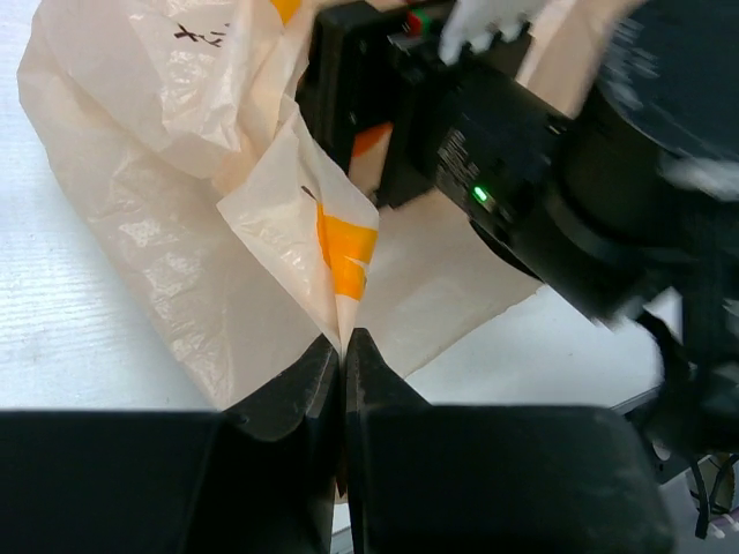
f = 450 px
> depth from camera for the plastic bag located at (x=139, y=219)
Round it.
Depth: 22 centimetres.
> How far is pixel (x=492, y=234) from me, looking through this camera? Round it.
It's 18 centimetres away.
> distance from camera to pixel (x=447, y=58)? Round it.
Maybe 16 centimetres.
